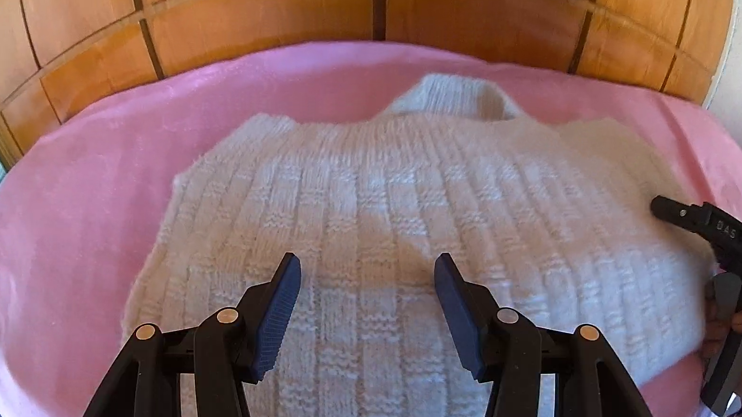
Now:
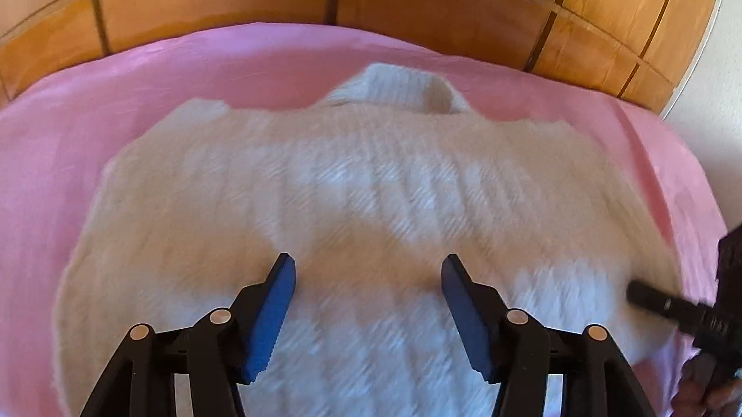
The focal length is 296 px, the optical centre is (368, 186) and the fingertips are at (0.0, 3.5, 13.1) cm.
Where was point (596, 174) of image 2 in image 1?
[644, 170]
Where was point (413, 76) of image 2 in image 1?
[466, 84]
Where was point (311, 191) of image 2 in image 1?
[383, 194]
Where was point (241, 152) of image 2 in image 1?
[313, 162]
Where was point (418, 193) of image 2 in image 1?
[485, 189]
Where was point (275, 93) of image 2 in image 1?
[339, 107]
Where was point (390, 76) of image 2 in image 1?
[445, 86]
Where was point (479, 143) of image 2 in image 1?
[536, 144]
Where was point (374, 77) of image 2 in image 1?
[430, 87]
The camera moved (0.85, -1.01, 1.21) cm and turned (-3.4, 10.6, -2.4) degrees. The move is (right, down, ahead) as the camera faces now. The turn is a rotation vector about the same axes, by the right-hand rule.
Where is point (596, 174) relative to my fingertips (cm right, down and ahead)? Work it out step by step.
Match in image 1: (644, 170)
Lens distortion: too large to triangulate
Depth by eye ≈ 20.5 cm
Right of the camera ≈ 20.3 cm
Down from the camera ≈ -1.1 cm
Offset = (right, down, depth) − fingertips = (20.3, -1.1, 20.5) − (0.0, 3.5, 13.1) = (20.3, -4.6, 7.4) cm
If I closed now, would that point be between the fingertips? no
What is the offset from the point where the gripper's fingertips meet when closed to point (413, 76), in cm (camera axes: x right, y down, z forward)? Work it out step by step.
Match in image 1: (466, 84)
Lens distortion: small
Corrected for the turn = (466, 84) rotated by (3.4, -10.6, 2.4) degrees = (414, 72)
Shift in y = 72 − 76 = -4 px, too small to triangulate
Depth by eye ≈ 23.6 cm
Right of the camera ≈ 3.8 cm
Down from the camera ≈ -9.3 cm
Offset = (right, down, depth) − fingertips = (3.8, -9.3, 23.6) − (0.0, 3.5, 13.1) = (3.8, -12.8, 10.5) cm
If I closed now, would that point be between the fingertips? no
